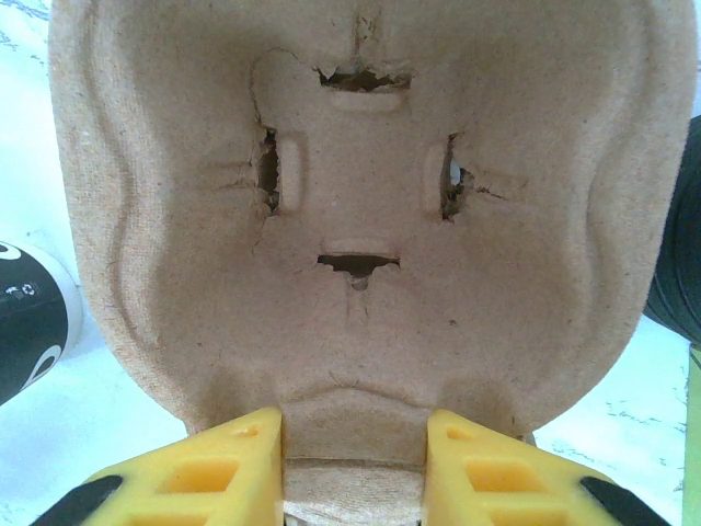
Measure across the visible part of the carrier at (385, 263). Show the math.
Physical span ≈ 10.4 cm
Edges: (79, 263), (654, 263)
Span in the image = 654 - 79 = 575 px
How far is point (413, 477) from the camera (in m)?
0.08
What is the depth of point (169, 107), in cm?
8.2
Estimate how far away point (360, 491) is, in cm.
8.2
